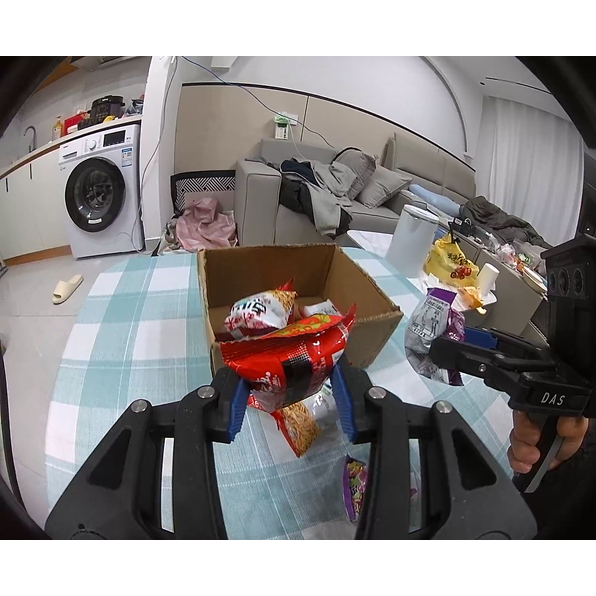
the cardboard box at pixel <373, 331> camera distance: 25.3 cm
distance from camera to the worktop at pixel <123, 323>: 31.1 cm
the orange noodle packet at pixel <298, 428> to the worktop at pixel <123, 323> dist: 32.4 cm
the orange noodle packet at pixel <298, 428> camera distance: 20.2 cm
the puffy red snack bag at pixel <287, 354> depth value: 9.7 cm
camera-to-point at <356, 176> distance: 164.4 cm
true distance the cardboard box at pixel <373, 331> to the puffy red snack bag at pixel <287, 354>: 18.5 cm
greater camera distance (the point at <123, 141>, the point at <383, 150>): The point at <383, 150>
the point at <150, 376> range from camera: 25.2 cm
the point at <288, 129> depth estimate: 172.5 cm
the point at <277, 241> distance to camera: 164.4 cm
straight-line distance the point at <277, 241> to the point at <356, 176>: 83.5 cm
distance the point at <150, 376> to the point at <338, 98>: 245.8 cm
